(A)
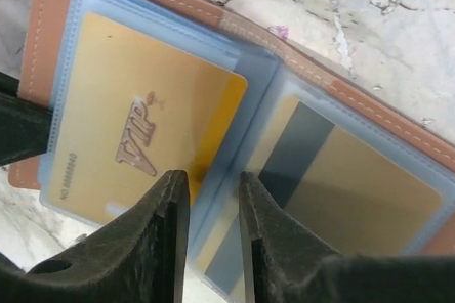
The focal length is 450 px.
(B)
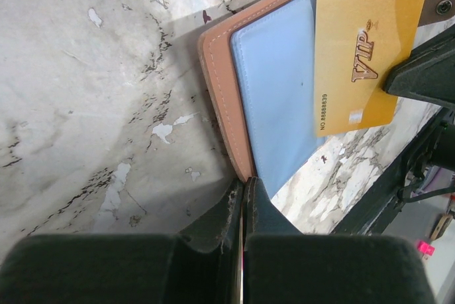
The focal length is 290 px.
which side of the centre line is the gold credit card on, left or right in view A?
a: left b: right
a
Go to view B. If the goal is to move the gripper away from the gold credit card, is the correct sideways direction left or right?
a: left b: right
a
